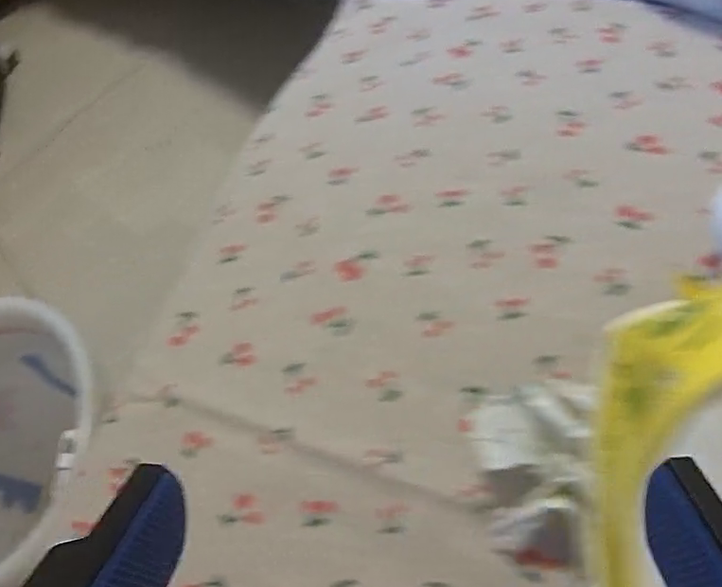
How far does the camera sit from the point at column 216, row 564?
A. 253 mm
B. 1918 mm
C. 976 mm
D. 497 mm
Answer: A.
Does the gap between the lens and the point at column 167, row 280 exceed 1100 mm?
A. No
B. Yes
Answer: A.
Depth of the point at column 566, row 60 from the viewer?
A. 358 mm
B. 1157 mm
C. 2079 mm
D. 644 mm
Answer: A.
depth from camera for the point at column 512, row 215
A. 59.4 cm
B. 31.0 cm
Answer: B.
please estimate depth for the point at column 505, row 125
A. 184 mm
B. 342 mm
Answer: B.
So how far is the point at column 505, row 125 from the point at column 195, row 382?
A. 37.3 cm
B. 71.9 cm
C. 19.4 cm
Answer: C.
